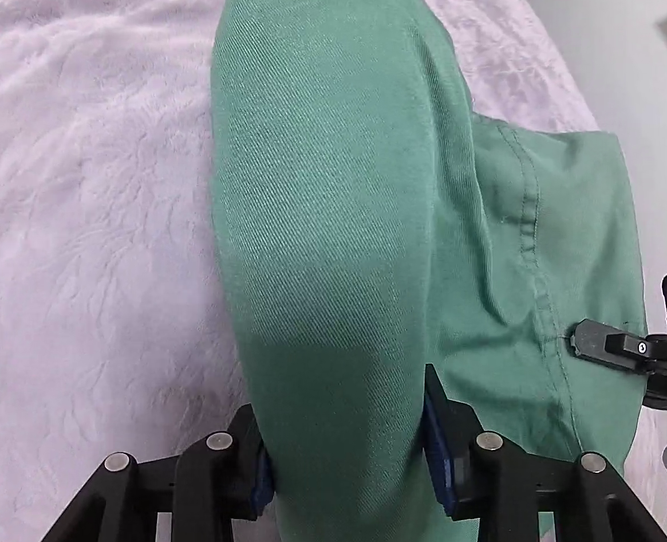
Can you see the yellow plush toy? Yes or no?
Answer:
no
